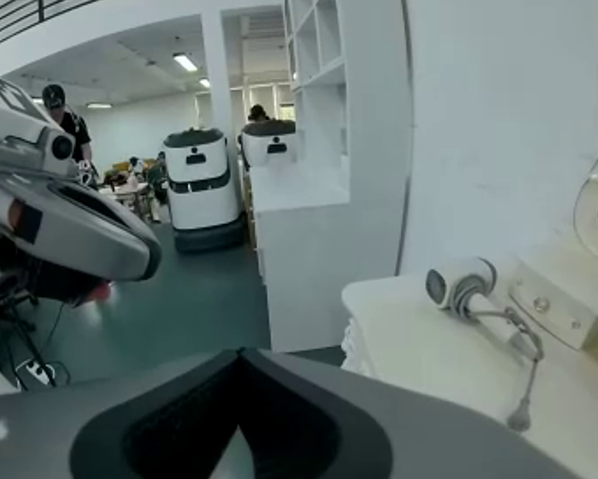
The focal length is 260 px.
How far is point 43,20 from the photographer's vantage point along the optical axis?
1754 millimetres

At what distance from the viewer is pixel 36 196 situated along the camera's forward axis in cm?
8.9

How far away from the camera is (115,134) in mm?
3652

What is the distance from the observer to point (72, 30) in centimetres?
194.7

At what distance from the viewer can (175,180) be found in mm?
2058

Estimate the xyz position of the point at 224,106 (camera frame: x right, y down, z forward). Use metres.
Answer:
(-0.793, -1.490, 2.673)

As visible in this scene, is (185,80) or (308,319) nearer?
(308,319)

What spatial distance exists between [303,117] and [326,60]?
0.56 m

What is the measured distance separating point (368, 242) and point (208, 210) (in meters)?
1.54

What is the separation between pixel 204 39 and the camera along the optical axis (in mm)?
2346

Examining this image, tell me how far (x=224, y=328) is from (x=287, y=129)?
1.68 metres

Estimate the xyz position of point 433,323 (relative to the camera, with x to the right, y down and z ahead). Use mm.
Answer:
(228, 139, 432)

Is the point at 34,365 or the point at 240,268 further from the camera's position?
the point at 240,268

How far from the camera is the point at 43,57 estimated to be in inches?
77.38

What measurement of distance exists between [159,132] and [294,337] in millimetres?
4049

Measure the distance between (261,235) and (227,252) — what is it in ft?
4.62

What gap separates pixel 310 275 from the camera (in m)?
1.15

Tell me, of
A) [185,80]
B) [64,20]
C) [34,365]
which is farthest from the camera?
[185,80]

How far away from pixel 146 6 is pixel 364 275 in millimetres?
3512

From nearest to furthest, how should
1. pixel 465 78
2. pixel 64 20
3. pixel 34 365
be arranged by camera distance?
pixel 465 78 → pixel 34 365 → pixel 64 20

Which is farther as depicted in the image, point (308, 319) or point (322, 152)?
point (322, 152)

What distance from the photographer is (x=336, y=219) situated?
41.76 inches

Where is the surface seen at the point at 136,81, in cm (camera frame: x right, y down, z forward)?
(-257.5, -261.7, 340.2)
